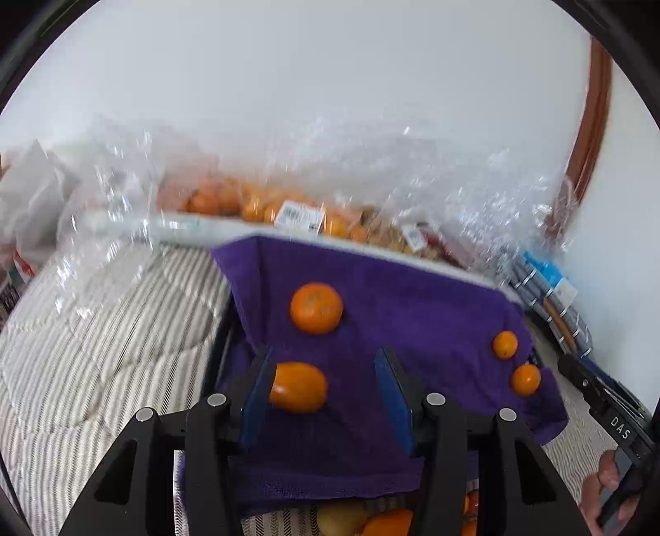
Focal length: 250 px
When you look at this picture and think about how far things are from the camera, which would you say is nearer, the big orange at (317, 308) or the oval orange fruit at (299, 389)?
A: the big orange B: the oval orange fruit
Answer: B
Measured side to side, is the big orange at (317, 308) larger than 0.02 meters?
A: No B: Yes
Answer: B
